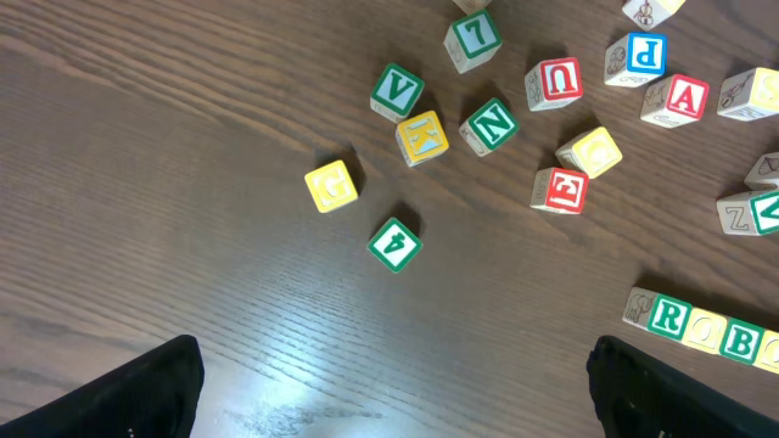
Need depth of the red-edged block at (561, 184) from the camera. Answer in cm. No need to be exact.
Its depth is about 29 cm.
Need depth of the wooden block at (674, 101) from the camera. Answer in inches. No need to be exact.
I'd estimate 12 in.
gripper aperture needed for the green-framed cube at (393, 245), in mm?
Just about 31 mm.
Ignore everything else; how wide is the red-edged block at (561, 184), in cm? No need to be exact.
Something like 4 cm.
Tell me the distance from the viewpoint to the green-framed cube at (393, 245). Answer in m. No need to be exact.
The green-framed cube at (393, 245) sits about 0.29 m away.
